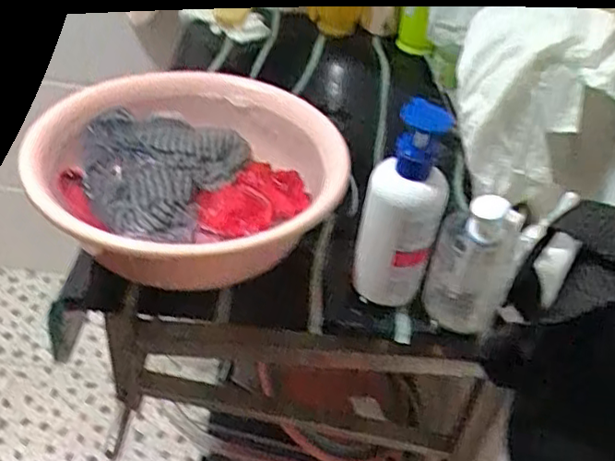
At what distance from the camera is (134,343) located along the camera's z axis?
696mm

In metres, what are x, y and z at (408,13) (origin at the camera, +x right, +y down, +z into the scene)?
(0.138, -0.298, 0.848)

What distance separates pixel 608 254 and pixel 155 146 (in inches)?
19.84

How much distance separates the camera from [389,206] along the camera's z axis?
551 mm

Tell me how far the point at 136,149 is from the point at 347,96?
429mm

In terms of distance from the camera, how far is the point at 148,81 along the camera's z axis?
2.479 ft

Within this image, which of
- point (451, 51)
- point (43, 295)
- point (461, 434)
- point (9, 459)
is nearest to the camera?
point (451, 51)

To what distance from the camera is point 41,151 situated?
1.968 ft

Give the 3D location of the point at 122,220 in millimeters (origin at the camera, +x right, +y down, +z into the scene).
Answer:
(-166, -9, 554)

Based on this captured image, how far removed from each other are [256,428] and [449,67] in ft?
1.84

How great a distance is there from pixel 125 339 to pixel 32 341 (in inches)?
35.02

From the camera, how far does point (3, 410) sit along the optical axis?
1334 millimetres

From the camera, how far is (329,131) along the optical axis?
65.2 cm

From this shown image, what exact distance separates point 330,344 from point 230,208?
214 millimetres

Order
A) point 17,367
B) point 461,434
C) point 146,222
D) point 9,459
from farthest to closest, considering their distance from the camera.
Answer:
point 17,367
point 9,459
point 461,434
point 146,222

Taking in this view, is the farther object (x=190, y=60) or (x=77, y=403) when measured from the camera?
(x=77, y=403)

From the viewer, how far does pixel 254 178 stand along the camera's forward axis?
2.020ft

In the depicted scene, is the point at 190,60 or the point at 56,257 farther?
the point at 56,257

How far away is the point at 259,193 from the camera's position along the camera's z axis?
1.984 feet

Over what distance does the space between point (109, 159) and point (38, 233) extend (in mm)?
1119

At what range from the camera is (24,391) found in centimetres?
136.4

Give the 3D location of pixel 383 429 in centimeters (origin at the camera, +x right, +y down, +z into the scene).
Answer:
(10.5, 27.6, 85.8)

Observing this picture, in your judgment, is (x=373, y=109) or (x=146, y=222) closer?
(x=146, y=222)
